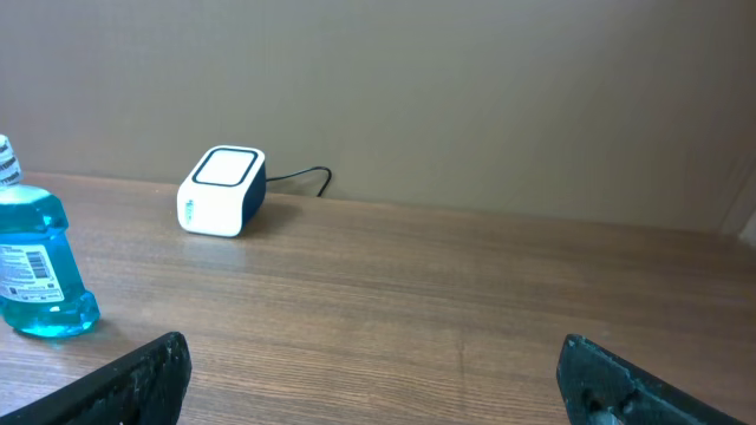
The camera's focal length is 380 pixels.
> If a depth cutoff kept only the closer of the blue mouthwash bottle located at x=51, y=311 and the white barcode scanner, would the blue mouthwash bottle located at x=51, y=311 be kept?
Yes.
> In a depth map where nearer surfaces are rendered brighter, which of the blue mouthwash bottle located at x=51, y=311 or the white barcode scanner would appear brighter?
The blue mouthwash bottle.
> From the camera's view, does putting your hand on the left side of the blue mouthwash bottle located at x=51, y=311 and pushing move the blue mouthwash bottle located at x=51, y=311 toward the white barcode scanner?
Yes.
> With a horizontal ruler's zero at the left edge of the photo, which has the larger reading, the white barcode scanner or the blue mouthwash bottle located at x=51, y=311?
The white barcode scanner.
